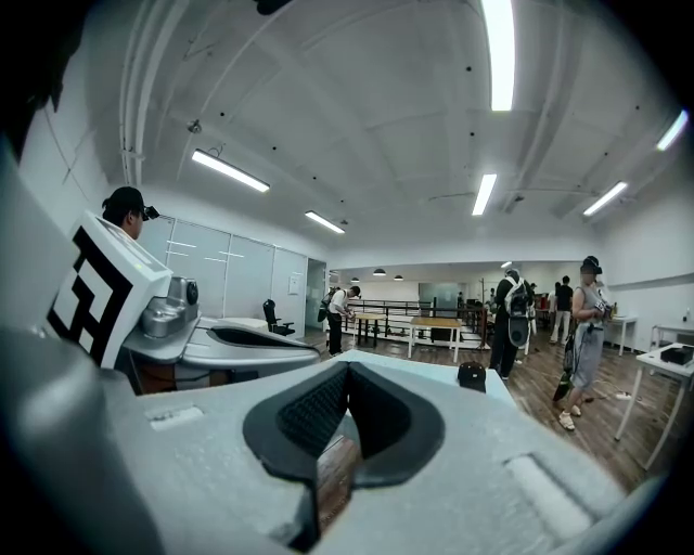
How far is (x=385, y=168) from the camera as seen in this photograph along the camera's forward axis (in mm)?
2817

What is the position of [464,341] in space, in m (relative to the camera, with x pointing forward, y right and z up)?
(3.524, 2.916, -1.582)

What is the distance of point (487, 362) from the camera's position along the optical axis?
94.31 inches

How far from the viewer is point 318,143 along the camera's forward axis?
228.2cm

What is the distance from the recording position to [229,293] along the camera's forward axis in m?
2.750

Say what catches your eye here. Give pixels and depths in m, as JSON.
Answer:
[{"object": "cap", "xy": [471, 375], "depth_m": 0.715}]

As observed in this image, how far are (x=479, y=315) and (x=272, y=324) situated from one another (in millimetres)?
5650

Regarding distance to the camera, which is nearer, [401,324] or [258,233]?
[258,233]

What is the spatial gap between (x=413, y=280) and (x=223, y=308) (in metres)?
6.246

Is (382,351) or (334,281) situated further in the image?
(334,281)

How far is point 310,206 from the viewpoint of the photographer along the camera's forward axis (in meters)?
4.141

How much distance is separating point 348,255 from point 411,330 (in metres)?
3.017

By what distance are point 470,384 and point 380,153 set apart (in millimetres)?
3340

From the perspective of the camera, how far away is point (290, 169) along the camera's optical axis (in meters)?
2.786

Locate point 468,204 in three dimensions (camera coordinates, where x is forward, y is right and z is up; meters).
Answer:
(3.346, 2.968, 1.890)

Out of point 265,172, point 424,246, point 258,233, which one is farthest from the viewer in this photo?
point 424,246

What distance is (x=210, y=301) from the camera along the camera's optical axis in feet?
8.017

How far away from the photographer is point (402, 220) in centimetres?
443.1
